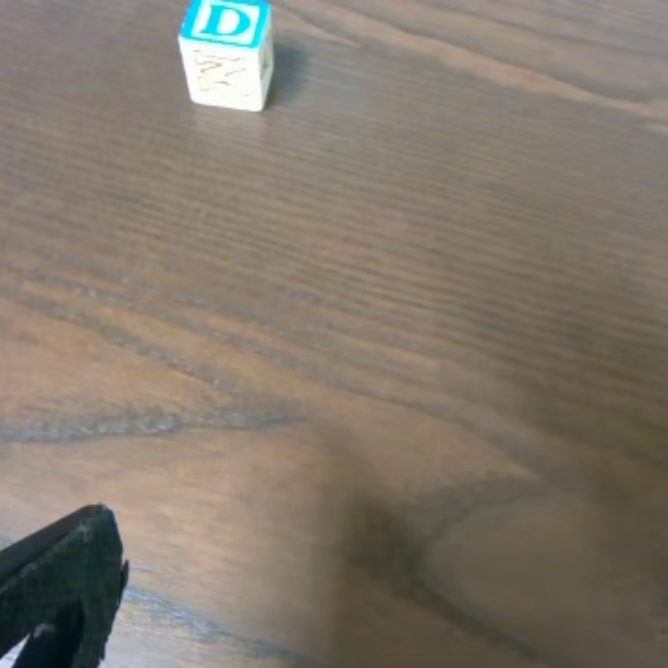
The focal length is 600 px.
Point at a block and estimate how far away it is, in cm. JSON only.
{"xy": [227, 36], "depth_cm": 22.3}
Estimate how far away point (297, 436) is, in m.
0.19
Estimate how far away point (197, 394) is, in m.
0.19
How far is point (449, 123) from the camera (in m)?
0.26
